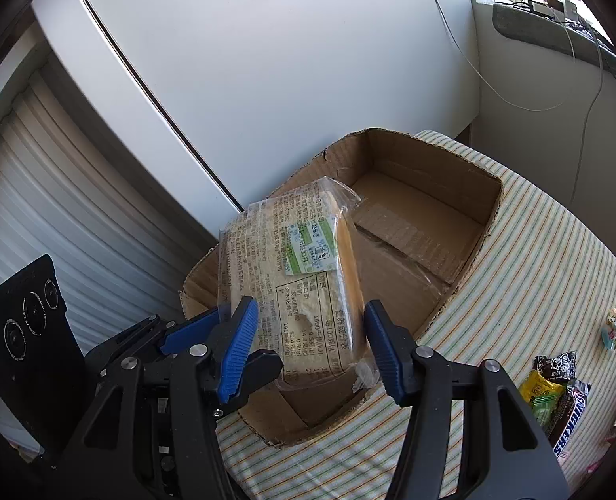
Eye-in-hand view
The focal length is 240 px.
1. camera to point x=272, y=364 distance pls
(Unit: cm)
10.0 centimetres
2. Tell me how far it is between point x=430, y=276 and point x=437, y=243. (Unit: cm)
3.4 centimetres
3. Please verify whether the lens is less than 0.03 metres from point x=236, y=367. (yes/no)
no
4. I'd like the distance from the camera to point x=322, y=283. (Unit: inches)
4.3 inches
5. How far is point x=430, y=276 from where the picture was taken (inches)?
7.3 inches
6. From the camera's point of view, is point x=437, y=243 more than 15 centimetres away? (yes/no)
yes
